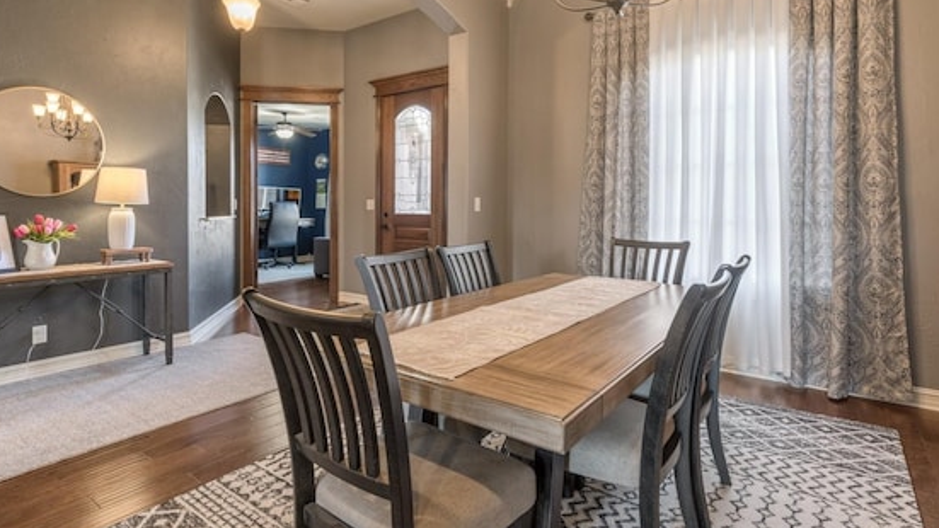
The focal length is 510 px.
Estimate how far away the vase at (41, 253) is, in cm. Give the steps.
Edge pixels: (23, 255), (58, 255)
Actual size ≈ 20.9 cm
Size in the image = 58 - 23 = 35 px
Depth = focal length × actual size / size in the image = 510 × 20.9 / 35 = 304.5 cm
